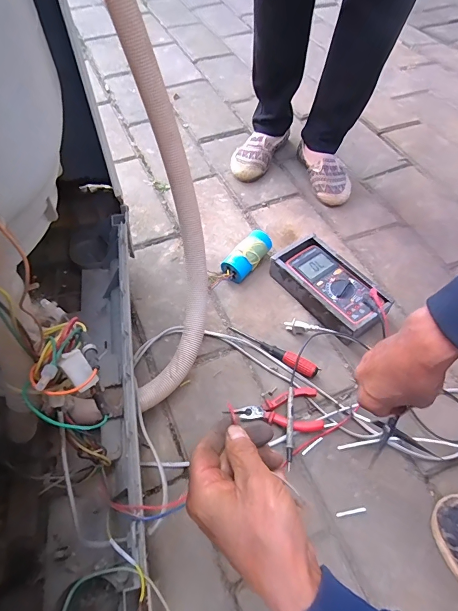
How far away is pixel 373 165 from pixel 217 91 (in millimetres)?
566

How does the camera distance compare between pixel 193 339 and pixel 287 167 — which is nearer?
pixel 193 339

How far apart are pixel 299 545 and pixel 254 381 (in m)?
0.362

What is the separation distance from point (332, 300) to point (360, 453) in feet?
0.801

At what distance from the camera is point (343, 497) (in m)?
0.510

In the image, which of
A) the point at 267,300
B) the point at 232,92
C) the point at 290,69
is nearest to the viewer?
the point at 267,300

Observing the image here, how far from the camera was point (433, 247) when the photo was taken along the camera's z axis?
0.787m

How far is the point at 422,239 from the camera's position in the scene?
0.797 meters

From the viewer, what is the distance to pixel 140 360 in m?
0.636

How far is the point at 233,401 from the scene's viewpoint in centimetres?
59.0

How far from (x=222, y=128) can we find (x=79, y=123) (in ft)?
1.779

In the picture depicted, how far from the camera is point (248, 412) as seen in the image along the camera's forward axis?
22.34 inches

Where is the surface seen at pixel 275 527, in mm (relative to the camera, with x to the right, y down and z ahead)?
(31, 147, 250)

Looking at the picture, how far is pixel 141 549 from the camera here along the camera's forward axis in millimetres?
355

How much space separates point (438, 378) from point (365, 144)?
82.8cm

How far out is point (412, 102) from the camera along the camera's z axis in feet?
3.712

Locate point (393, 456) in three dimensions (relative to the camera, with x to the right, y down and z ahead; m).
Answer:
(0.235, 0.216, 0.539)

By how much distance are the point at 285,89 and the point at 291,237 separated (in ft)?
1.101

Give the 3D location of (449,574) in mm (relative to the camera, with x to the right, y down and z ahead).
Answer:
(273, 333, 466)

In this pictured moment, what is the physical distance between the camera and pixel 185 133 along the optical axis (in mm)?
1028

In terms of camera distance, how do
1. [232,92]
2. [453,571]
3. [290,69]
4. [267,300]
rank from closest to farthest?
[453,571], [267,300], [290,69], [232,92]

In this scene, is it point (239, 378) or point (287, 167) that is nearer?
point (239, 378)

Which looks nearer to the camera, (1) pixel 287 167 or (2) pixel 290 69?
(2) pixel 290 69
